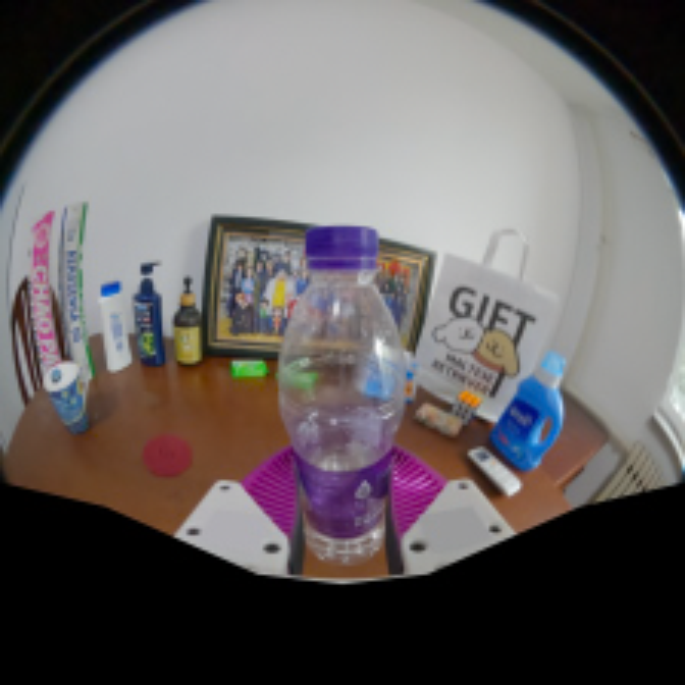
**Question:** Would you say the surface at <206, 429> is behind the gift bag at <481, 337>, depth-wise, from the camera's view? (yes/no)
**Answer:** no

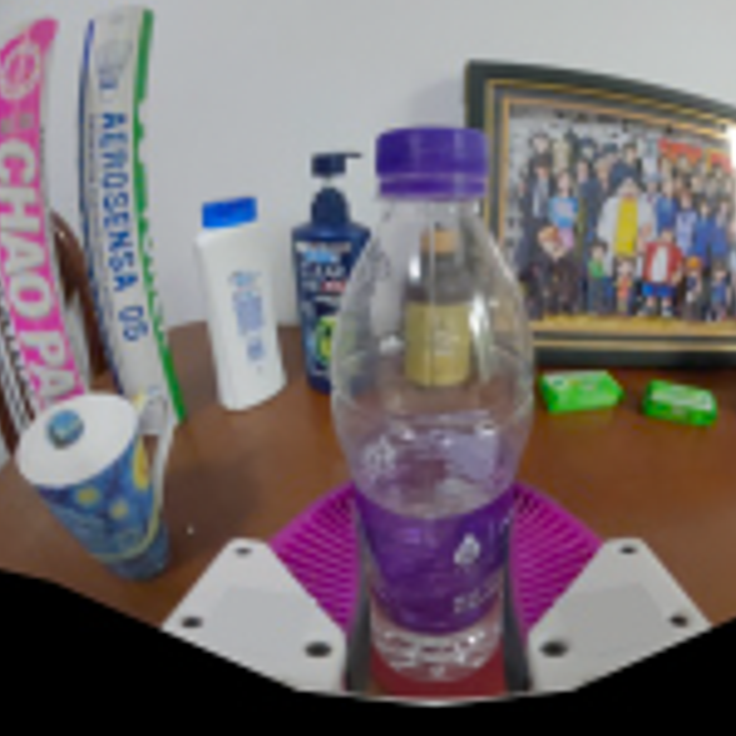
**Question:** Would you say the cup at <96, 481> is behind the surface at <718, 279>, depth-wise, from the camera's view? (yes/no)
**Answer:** no

